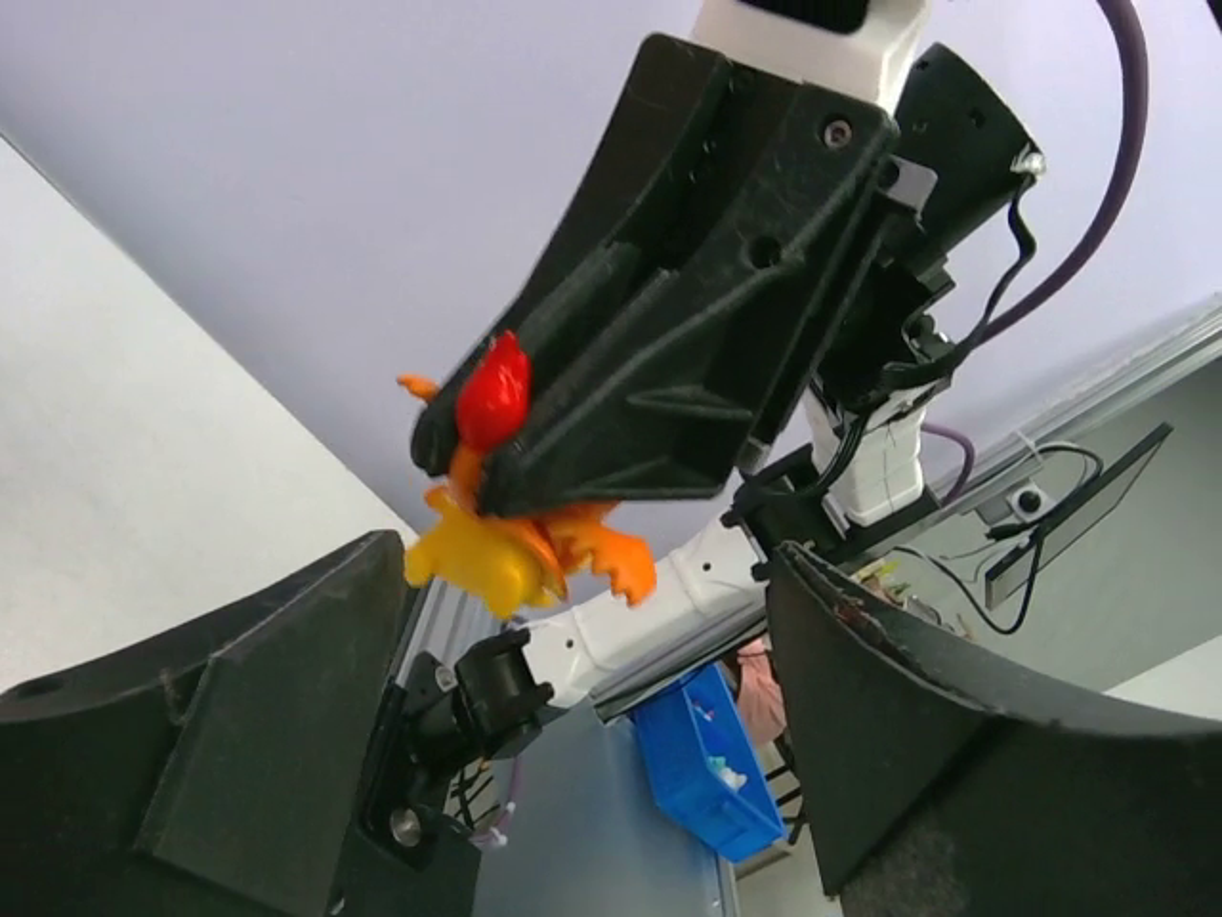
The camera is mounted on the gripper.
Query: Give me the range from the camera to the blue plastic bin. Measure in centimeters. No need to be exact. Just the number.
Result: 91
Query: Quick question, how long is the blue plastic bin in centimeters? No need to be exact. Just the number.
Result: 23
